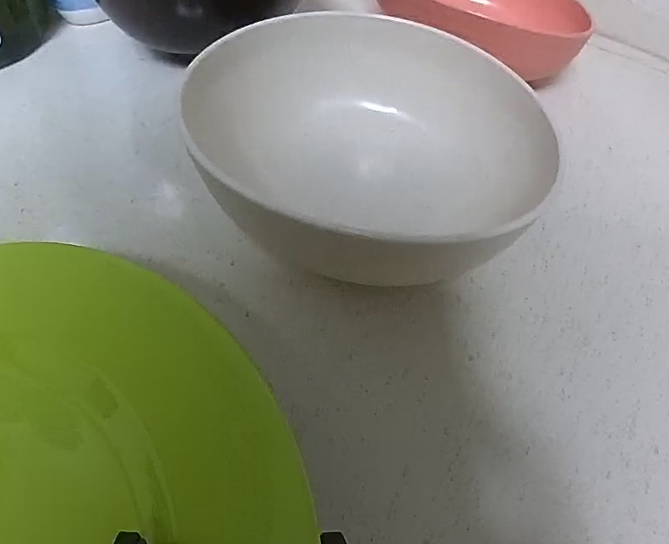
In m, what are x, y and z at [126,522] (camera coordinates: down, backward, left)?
(0.061, -0.109, 0.051)

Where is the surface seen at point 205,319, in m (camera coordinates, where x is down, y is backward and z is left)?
(0.012, -0.127, 0.032)

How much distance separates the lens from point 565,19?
0.828 ft

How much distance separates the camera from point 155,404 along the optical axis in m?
0.12

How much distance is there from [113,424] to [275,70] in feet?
0.46

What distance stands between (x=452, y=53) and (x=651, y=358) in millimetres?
134

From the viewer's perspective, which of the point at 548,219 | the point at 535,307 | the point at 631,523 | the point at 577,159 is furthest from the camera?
the point at 577,159

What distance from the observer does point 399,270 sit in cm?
14.3

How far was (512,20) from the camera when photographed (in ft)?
0.92

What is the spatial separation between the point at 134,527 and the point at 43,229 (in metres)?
0.12

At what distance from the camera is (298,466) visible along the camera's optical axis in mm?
103

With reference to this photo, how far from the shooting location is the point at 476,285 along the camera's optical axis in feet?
0.59

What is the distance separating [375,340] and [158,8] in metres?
0.16

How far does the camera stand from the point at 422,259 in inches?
5.32

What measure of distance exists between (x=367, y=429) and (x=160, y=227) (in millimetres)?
103

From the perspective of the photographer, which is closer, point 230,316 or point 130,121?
point 230,316

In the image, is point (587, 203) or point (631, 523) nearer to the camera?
point (631, 523)

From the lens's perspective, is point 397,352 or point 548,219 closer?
point 397,352

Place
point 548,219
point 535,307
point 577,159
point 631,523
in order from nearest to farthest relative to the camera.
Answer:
point 631,523 → point 535,307 → point 548,219 → point 577,159

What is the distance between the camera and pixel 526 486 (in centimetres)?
13.8

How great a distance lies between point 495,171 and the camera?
0.18 metres

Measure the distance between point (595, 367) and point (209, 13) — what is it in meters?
0.20

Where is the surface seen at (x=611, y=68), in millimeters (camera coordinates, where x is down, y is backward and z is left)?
(-154, -312, -198)
